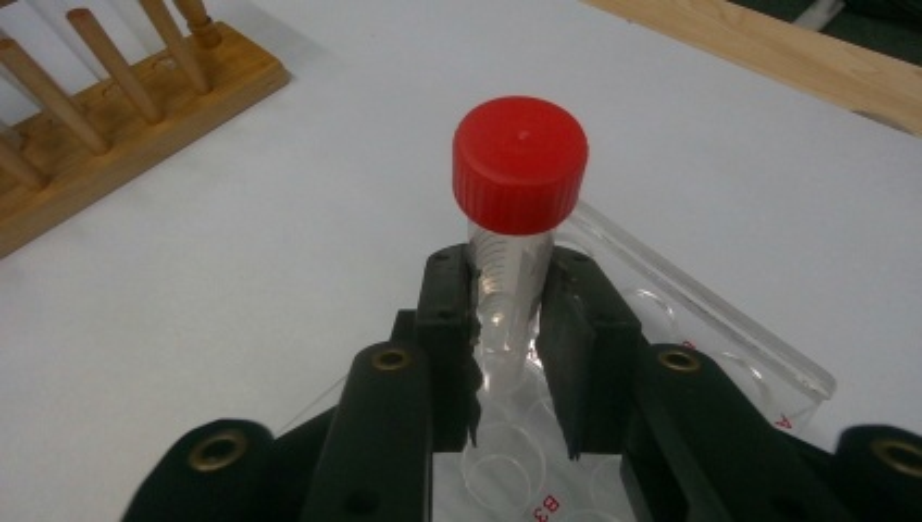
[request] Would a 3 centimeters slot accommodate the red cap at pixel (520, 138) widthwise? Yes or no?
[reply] yes
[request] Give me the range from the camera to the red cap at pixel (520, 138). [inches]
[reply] 2.3
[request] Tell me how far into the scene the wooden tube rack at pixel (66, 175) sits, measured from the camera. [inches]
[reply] 9.0
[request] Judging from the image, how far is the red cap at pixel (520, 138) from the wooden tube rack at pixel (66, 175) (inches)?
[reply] 10.3
